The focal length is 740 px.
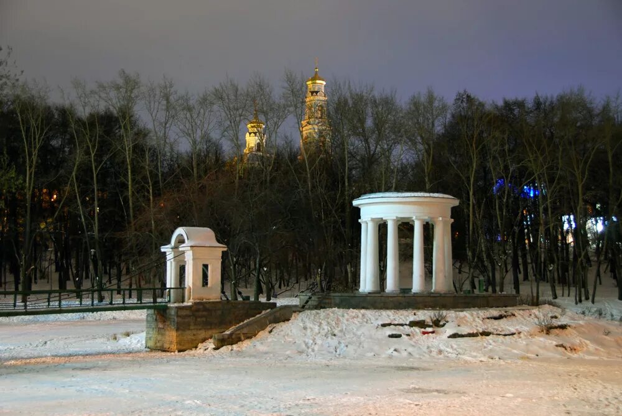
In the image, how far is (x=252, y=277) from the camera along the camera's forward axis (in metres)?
55.7

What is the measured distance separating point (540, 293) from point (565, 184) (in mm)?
7061

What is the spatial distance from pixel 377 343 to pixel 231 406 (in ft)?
32.3

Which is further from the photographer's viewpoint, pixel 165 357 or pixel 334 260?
pixel 334 260

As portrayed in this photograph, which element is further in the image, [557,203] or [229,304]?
[557,203]

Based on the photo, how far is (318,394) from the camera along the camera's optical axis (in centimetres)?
1561

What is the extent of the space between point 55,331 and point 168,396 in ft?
62.4

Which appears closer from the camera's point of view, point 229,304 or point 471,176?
point 229,304

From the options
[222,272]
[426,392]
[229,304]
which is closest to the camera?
[426,392]

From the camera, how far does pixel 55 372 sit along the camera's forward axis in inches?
779

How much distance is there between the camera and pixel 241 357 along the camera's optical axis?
76.0ft

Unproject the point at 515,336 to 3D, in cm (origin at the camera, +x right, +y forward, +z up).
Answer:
(660, 2400, -416)

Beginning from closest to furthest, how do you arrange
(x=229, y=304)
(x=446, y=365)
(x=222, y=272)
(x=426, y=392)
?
(x=426, y=392), (x=446, y=365), (x=229, y=304), (x=222, y=272)

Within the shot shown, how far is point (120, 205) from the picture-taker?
1999 inches

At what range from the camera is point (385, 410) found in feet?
44.7

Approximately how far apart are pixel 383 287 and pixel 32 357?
22513mm

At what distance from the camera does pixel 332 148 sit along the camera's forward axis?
144 feet

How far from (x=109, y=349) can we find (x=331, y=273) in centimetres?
1672

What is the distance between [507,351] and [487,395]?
7.81m

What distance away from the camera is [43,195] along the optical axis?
161 feet

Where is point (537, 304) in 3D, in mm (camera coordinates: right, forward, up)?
(9256, 30422, -3947)

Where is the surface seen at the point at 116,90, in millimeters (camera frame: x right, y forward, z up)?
(-11387, 43531, 6887)

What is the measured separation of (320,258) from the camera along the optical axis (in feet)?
132
